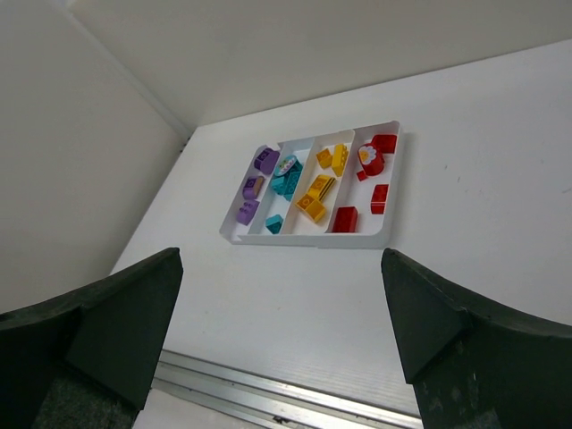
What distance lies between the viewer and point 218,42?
885mm

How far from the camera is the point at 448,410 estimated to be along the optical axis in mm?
86

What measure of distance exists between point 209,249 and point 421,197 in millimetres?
462

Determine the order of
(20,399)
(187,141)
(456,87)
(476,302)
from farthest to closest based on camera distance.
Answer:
(187,141) → (456,87) → (476,302) → (20,399)

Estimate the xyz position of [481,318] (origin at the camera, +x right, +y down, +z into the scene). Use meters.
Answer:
(0.041, 0.023, 0.076)

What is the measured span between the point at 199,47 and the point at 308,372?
82.3 centimetres

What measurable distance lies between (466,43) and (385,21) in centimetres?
17.5

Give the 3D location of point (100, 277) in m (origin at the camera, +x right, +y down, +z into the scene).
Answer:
(-0.528, 0.179, 0.950)

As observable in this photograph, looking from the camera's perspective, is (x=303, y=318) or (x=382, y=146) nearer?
(x=303, y=318)

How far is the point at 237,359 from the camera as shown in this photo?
589 mm

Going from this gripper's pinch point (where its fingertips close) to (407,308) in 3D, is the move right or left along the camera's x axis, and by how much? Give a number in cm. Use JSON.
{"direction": "right", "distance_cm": 4.3}

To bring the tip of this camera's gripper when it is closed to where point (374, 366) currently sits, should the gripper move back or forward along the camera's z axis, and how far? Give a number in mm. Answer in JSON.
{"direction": "forward", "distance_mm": 332}

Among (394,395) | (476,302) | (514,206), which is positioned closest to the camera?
(476,302)

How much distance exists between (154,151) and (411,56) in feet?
2.632

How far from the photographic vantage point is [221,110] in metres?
1.100

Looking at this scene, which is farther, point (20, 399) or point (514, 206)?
point (514, 206)

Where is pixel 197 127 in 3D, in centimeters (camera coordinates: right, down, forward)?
(-33.3, -29.1, 120.4)

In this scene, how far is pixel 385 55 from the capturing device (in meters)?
0.795

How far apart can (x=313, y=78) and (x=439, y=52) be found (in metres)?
0.304

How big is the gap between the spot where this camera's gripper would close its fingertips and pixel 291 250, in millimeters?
526

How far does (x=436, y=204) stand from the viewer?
584 millimetres

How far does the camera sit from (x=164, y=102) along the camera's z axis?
1.142 metres

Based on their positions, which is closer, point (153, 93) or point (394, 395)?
point (394, 395)

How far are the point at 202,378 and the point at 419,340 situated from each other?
59.7cm

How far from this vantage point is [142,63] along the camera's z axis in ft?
3.334

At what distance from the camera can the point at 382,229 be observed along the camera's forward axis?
55.9cm

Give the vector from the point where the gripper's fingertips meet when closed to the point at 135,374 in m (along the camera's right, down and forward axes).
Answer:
(-0.043, 0.031, -0.041)
